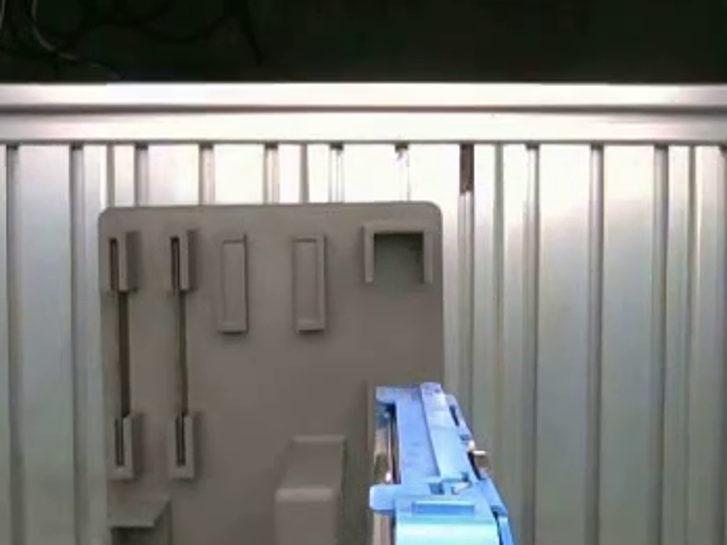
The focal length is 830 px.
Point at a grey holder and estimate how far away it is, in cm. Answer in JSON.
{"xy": [255, 324], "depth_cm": 49.7}
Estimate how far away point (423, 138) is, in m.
0.50
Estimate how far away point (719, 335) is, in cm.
50.9
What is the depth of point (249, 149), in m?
0.50
